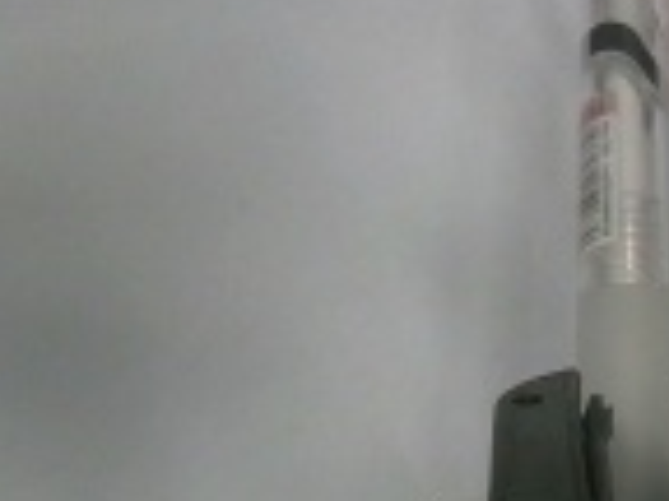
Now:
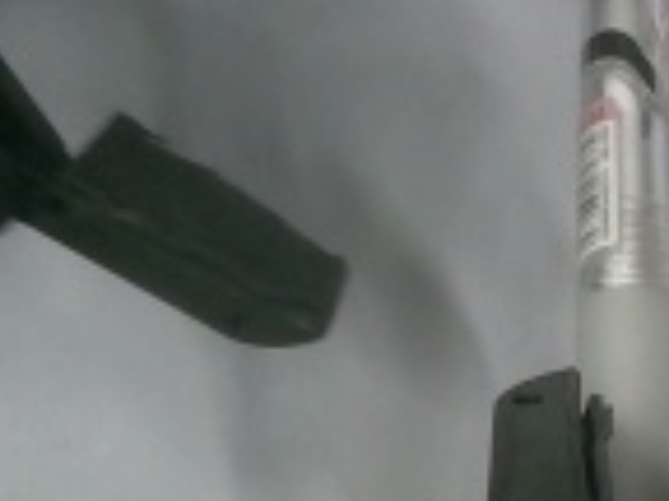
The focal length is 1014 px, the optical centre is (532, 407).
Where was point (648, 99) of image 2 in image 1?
moved
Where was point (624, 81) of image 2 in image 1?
moved
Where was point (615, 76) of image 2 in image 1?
moved
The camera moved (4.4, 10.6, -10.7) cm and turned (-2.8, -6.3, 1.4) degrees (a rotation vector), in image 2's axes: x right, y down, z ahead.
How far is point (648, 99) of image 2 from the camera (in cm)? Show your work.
In image 1: it moved, so can't triangulate
Depth by eye ≈ 11.5 cm
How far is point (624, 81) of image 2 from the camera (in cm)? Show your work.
In image 1: it moved, so can't triangulate
Depth by eye ≈ 11.6 cm
